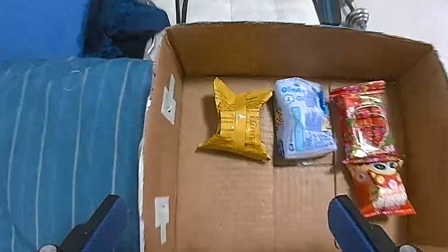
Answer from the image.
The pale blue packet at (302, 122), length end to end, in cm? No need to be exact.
Approximately 10 cm
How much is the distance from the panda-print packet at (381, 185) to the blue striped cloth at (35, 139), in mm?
Approximately 497 mm
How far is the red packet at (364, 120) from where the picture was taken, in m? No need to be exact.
Approximately 0.28 m
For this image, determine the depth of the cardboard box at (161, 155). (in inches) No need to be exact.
Approximately 10 in
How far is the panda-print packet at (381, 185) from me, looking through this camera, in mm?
Approximately 256 mm
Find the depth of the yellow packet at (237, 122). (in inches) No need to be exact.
Approximately 12 in
